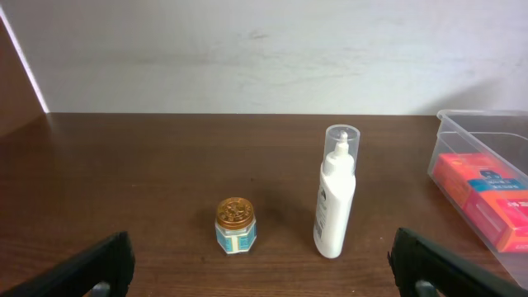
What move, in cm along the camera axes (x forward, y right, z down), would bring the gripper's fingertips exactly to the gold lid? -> (17.9, -2.9, 3.3)
